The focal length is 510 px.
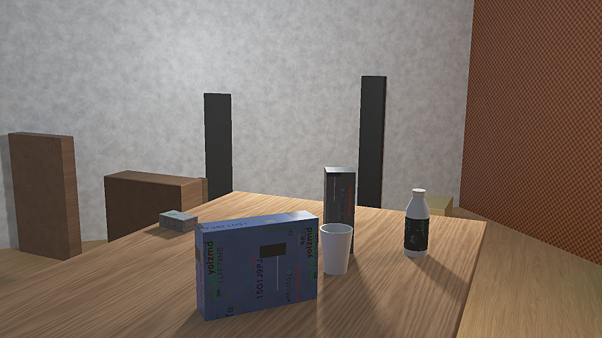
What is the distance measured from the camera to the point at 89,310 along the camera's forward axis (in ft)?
2.960

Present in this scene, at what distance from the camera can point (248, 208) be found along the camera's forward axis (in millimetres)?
1568

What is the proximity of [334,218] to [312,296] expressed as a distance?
0.258 meters

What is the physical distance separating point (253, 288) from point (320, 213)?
64.3 cm

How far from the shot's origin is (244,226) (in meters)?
0.874

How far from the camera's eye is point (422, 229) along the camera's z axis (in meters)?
1.163

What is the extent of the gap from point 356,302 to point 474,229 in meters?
0.582

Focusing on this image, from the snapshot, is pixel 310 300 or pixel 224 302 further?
pixel 310 300

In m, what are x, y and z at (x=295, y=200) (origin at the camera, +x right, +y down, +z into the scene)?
(-0.018, 0.103, 1.661)

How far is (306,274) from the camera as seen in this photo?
940 millimetres

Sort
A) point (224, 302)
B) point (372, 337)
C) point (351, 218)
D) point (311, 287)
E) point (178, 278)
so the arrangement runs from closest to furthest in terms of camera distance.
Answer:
point (372, 337) → point (224, 302) → point (311, 287) → point (178, 278) → point (351, 218)

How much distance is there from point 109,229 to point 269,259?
5.828 ft

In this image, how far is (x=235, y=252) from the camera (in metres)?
0.869

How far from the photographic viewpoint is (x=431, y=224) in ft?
4.663

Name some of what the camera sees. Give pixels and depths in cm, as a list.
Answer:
- bottle [416,225]: 116.1 cm
- box [255,263]: 89.0 cm
- cup [335,247]: 105.0 cm

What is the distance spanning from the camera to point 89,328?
2.758 ft

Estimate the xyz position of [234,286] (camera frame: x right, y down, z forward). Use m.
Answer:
(-0.113, 0.202, 0.881)
